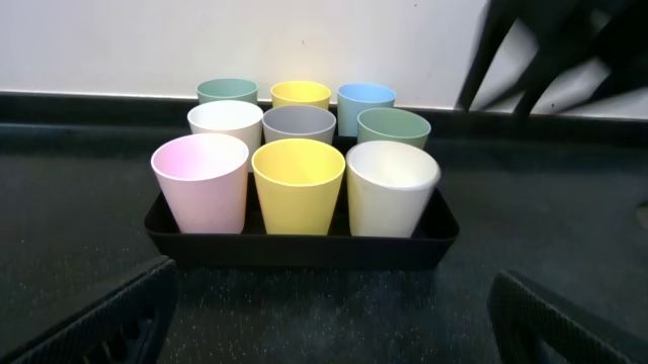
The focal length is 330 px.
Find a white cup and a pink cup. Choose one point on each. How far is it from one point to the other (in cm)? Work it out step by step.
White cup: at (392, 170), depth: about 29.4 cm
Pink cup: at (198, 163), depth: about 28.5 cm
Gap in the image plane: about 17.0 cm
Depth gap = 29.4 - 28.5 = 0.9 cm
Straight-line distance = sqrt(gap in the image plane^2 + depth gap^2) = sqrt(17.0^2 + 0.9^2) = 17.0 cm
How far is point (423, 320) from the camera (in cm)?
24.5
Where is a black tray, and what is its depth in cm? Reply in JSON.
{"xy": [250, 248], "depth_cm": 26.2}
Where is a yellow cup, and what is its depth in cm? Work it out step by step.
Pixel: (298, 165)
Edges: (298, 139), (298, 234)
Size in pixels = 234 - 139 = 95 px
Physical size: about 8.1 cm
Depth = focal length * physical size / size in pixels = 330 * 8.1 / 95 = 28.1 cm
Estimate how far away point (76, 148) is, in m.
0.440
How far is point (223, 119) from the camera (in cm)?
35.8
